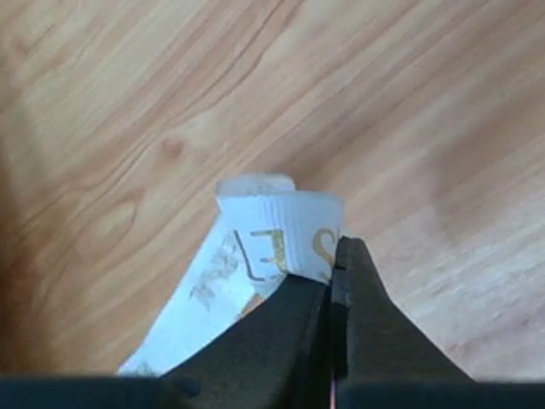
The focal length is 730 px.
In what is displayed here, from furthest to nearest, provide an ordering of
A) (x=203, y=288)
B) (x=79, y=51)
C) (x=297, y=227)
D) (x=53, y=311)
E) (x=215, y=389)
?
1. (x=53, y=311)
2. (x=79, y=51)
3. (x=203, y=288)
4. (x=297, y=227)
5. (x=215, y=389)

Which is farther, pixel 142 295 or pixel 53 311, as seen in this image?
pixel 53 311

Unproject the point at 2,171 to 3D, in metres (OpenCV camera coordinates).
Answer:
(-0.115, -0.015, 0.334)

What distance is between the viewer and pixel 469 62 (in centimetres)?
20.9

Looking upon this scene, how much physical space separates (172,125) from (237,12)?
51mm

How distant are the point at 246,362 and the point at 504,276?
155 millimetres

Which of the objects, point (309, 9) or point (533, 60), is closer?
point (533, 60)

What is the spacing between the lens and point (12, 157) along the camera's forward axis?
12.92 inches

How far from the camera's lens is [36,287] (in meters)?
0.34

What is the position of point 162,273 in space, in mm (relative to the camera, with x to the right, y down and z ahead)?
(-42, 27, 298)

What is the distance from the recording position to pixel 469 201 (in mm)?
221

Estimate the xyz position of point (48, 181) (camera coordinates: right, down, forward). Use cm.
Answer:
(-9.2, -1.0, 32.0)

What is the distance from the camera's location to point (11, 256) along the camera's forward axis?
1.134 ft

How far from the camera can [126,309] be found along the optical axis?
314 mm

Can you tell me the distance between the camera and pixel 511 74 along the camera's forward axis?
203 mm

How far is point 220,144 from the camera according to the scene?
267 millimetres

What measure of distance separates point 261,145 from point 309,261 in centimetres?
13.4

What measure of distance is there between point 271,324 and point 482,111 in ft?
0.45

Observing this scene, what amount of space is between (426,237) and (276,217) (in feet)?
0.35

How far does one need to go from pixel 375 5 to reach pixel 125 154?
0.397 ft

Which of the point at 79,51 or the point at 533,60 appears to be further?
the point at 79,51

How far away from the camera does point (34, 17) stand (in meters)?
0.30

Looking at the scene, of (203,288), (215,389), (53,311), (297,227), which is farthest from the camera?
(53,311)
